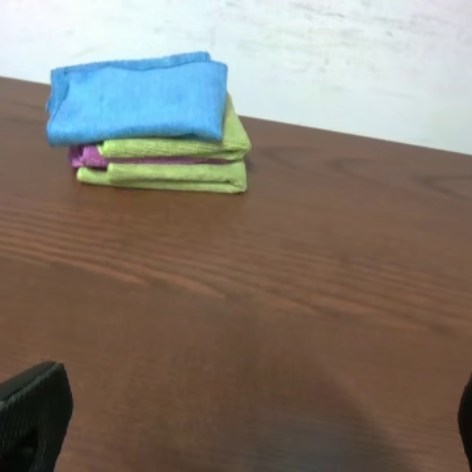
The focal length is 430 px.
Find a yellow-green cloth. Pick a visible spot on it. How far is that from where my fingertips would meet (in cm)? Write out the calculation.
Where the fingertips would meet: at (258, 387), depth ≈ 9.5 cm
Yellow-green cloth: at (199, 177), depth ≈ 42.9 cm
Forward = object depth - fingertip depth = 42.9 - 9.5 = 33.4 cm
Right of the fingertips ≈ -6.2 cm
Down from the fingertips ≈ -9.3 cm
Distance = √(forward² + right² + down²) = √(33.4² + (-6.2)² + (-9.3)²) = 35.2 cm
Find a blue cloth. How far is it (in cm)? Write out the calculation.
Pixel: (150, 97)
Opposite edges: (49, 101), (226, 95)
Size in pixels = √((226 - 49)² + (101 - 95)²) = 177 px
True size ≈ 17.1 cm
Depth = focal length · true size / size in pixels = 430 · 17.1 / 177 = 41.5 cm
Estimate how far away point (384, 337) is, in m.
0.32
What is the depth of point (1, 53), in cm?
61.5
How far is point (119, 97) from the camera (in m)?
0.41
